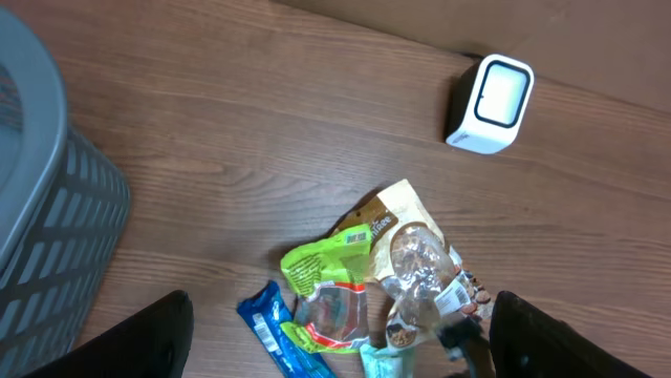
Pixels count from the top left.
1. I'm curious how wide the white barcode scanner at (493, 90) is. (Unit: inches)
roughly 4.1in
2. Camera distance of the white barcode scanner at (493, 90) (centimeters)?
roughly 47.0cm
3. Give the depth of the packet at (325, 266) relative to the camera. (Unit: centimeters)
roughly 40.3cm
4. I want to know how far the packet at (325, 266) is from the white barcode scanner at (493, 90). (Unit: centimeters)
roughly 33.1cm
